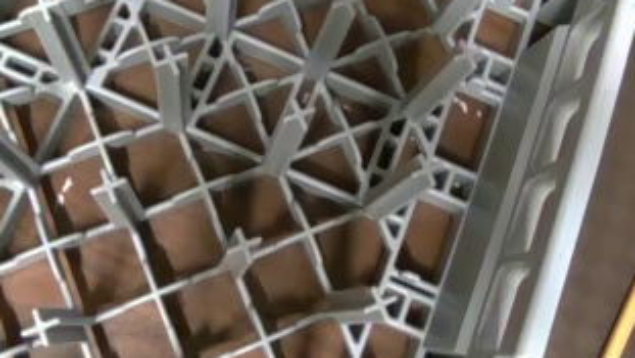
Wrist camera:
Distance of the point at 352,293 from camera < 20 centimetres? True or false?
false
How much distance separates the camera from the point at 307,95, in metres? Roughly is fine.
0.34 metres
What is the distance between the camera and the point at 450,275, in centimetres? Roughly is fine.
33 centimetres
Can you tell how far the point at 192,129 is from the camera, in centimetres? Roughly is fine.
33 centimetres
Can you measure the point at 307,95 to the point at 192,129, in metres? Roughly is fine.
0.06 metres
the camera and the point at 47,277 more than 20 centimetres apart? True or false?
true
